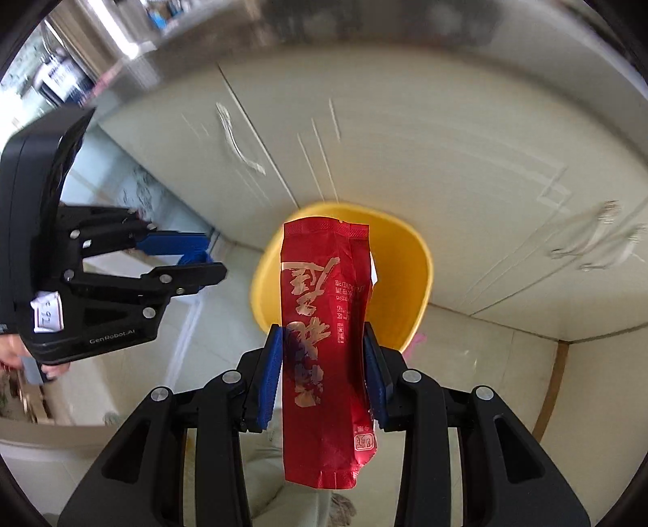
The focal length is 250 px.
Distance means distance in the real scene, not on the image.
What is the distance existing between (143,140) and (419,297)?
0.549 metres

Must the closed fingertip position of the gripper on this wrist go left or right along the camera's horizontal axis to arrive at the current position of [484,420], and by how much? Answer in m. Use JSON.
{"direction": "right", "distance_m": 0.043}

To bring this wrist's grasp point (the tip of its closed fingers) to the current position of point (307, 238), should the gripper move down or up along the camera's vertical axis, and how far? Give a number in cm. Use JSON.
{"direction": "up", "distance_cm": 5.2}

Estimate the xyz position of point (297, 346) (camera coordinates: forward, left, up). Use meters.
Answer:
(0.108, 0.012, -0.036)

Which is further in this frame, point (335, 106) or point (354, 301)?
point (335, 106)

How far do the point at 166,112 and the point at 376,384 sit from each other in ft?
1.284

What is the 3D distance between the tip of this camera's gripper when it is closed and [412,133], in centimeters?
17.6

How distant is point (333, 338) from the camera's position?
0.348 feet

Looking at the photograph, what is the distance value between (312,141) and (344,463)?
0.272 metres

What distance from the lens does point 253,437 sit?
689mm

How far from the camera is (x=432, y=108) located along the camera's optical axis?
0.147 meters

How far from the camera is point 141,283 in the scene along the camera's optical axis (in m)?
0.110

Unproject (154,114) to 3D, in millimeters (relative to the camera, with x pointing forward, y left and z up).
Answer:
(256, 252, 229)

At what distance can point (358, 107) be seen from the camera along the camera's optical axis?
17.8 cm

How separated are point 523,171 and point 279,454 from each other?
0.765 m

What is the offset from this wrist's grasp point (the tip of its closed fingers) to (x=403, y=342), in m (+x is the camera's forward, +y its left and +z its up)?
(0.136, -0.090, -0.049)

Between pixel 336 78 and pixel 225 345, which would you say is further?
pixel 225 345

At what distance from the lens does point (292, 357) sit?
0.107 m

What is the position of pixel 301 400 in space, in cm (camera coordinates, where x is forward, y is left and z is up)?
(9.6, 0.9, -5.7)

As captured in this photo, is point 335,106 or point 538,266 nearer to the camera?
point 335,106

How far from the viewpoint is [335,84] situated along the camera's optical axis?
0.161 meters

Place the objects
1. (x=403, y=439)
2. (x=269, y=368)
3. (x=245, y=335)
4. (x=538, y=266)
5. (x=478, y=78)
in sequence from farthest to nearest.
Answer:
(x=245, y=335), (x=403, y=439), (x=538, y=266), (x=478, y=78), (x=269, y=368)

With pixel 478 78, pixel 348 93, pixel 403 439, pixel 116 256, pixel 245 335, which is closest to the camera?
pixel 478 78

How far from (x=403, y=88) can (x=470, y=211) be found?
159mm

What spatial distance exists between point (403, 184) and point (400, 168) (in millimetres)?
27

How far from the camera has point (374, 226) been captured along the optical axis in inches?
13.73

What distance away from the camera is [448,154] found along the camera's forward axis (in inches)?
7.20
